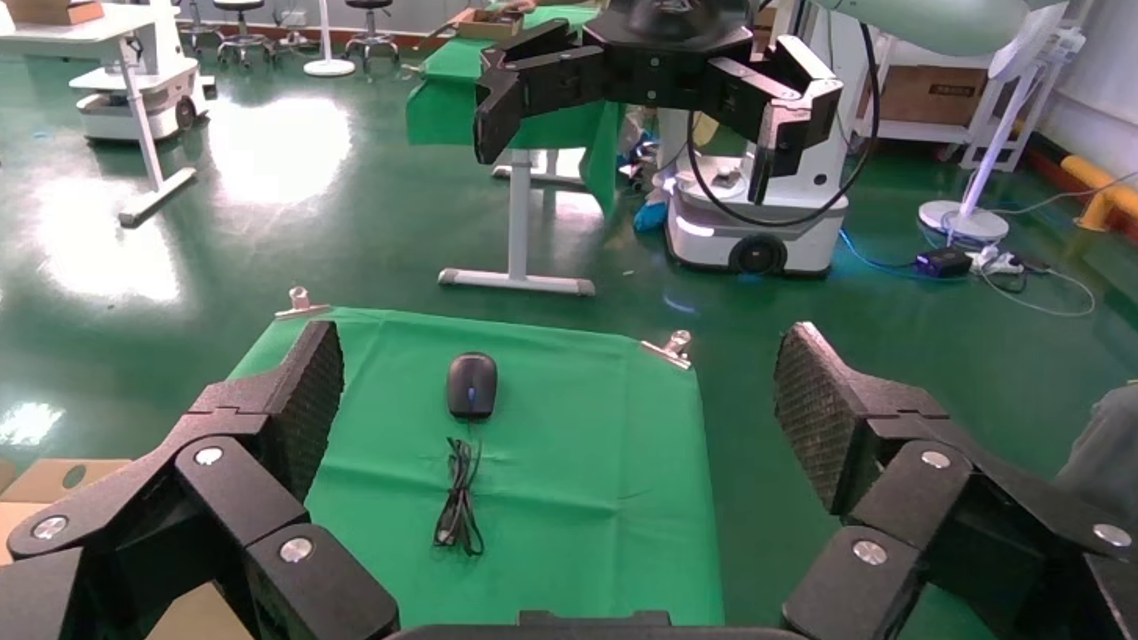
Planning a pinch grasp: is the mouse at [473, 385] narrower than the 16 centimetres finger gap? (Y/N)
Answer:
Y.
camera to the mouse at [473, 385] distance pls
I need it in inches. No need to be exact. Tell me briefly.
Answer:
Seen from the camera, the mouse at [473, 385] lies at a depth of 34 inches.
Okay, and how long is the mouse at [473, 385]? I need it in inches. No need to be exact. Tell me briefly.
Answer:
The longest measurement of the mouse at [473, 385] is around 4 inches.
